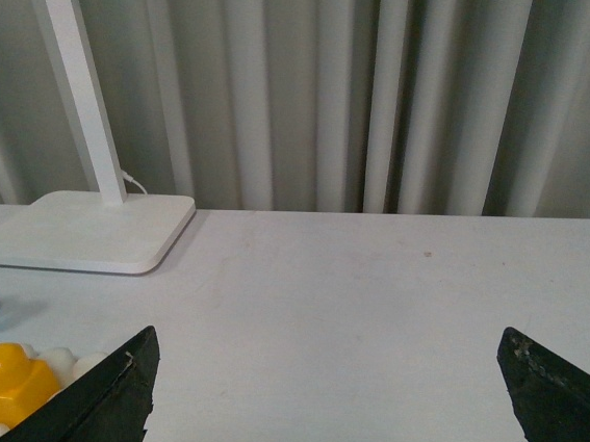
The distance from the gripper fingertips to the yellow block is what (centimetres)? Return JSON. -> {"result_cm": 21.3}
